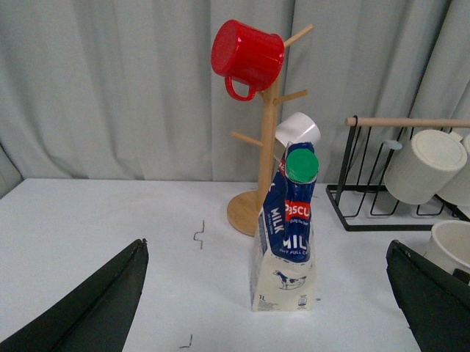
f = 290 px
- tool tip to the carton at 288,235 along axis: 13.8 cm
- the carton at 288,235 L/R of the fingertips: Right
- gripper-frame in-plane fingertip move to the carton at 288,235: Right by 4.2 cm / down by 11.5 cm
